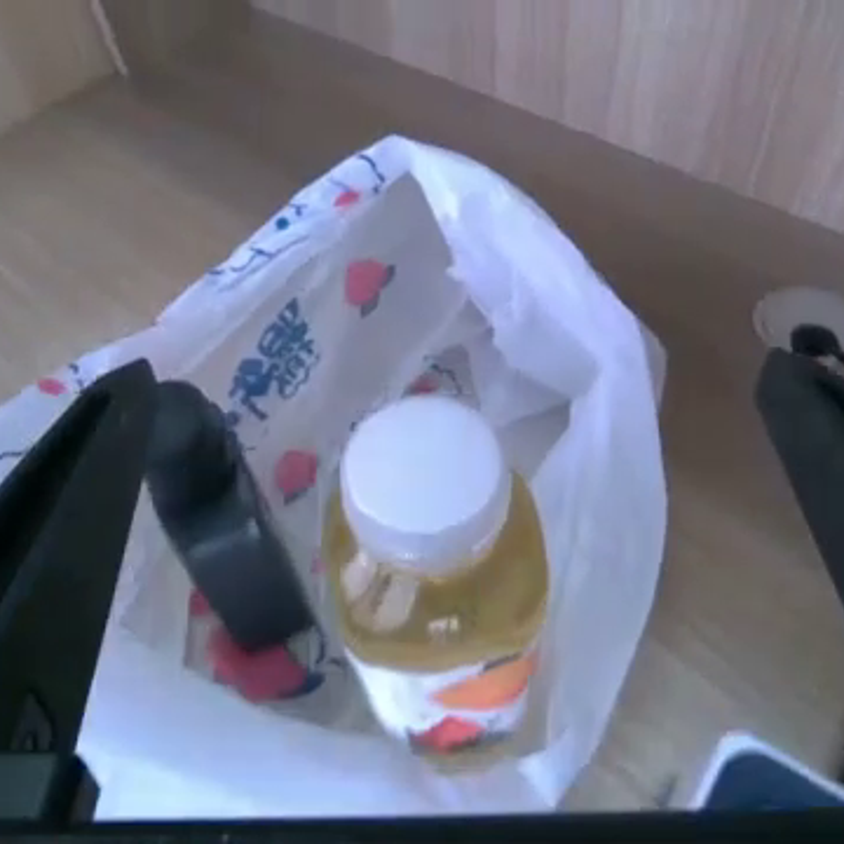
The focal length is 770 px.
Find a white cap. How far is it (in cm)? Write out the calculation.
Position in the image: (425, 477)
Edges: (425, 397), (425, 573)
Apparent size = 573 - 397 = 176 px
Physical size ≈ 4.1 cm
Distance = focal length × physical size / apparent size = 770 × 4.1 / 176 = 17.9 cm
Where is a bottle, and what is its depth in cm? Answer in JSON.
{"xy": [434, 554], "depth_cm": 17.1}
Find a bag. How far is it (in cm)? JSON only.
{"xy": [409, 284], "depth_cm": 40.6}
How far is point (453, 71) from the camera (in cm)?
60.1
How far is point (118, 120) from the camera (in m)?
0.63
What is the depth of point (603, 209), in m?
0.51
